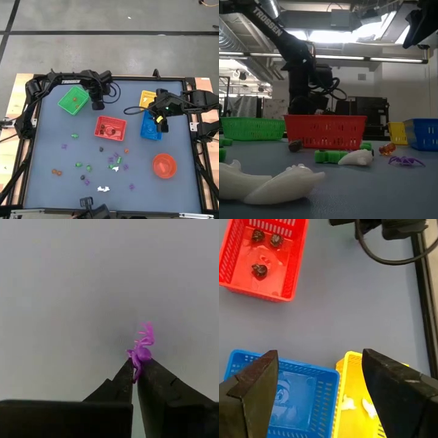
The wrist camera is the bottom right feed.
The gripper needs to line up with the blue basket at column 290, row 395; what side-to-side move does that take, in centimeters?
Roughly 2.7 cm left for the blue basket at column 290, row 395.
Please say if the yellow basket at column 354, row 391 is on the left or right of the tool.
Easy: right.
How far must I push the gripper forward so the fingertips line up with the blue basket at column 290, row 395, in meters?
Approximately 0.158 m.
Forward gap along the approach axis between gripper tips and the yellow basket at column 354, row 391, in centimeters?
Close to 18.3 cm.
